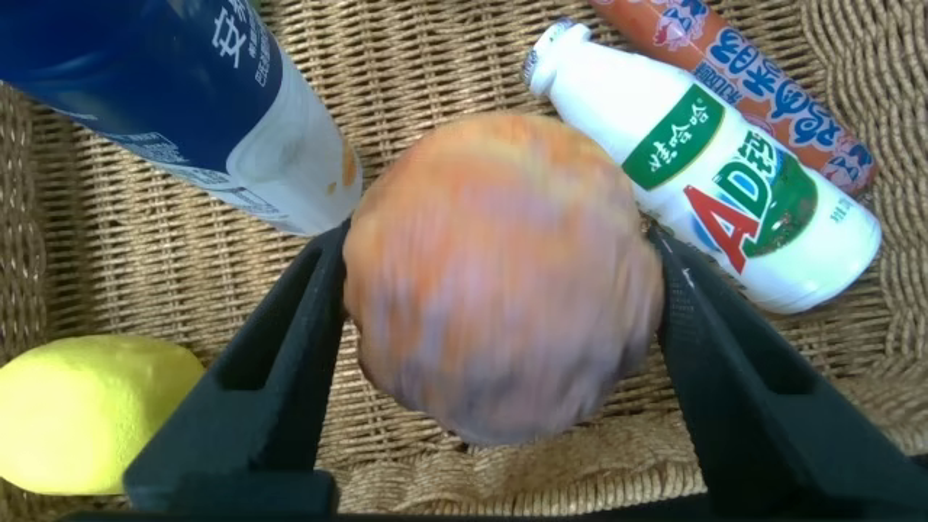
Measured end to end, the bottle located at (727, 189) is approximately 14.8 centimetres.
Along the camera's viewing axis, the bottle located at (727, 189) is 17.2 centimetres out.
